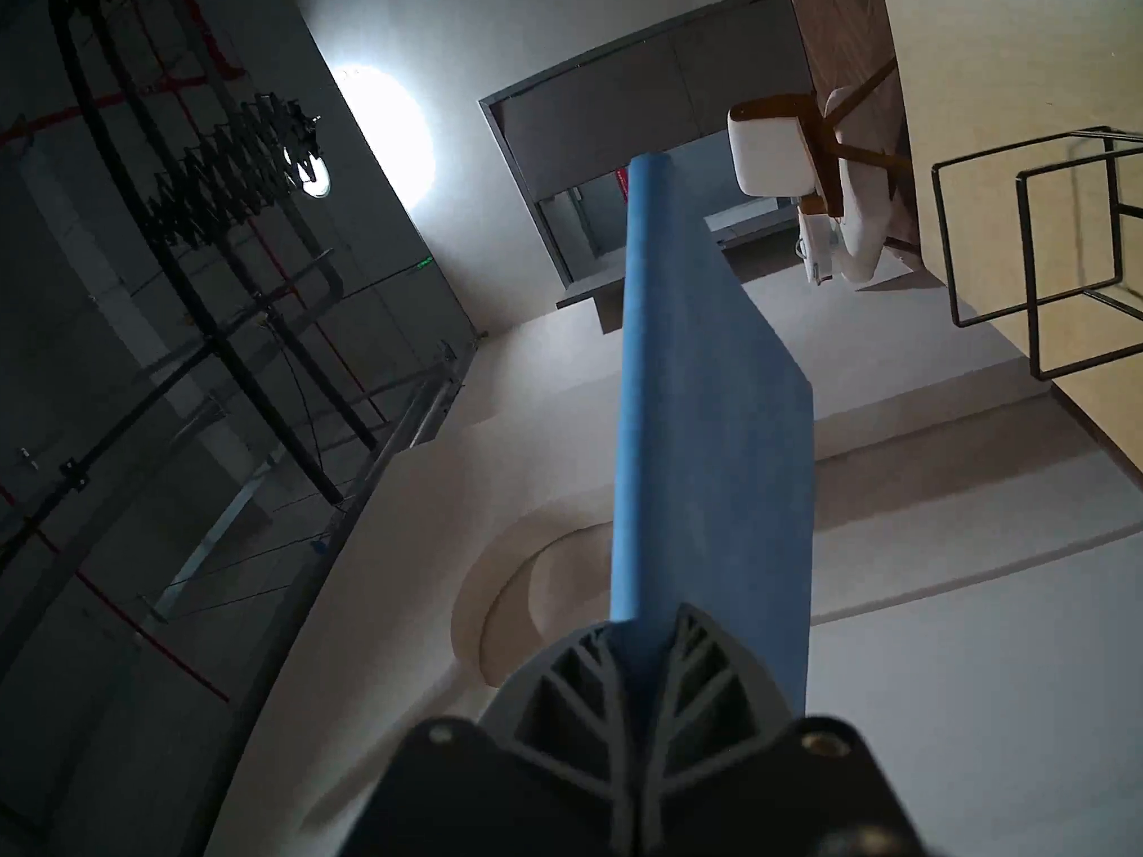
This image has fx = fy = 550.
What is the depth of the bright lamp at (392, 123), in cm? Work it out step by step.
Physical span: about 94.9 cm
Opposite edges: (361, 65), (429, 190)
Span in the image = sqrt((429 - 361)^2 + (190 - 65)^2) = 142 px
Depth = focal length * physical span / span in the image = 550 * 94.9 / 142 = 367.6 cm
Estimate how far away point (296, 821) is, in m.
1.398
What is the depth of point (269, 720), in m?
1.767
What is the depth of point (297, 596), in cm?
225.6
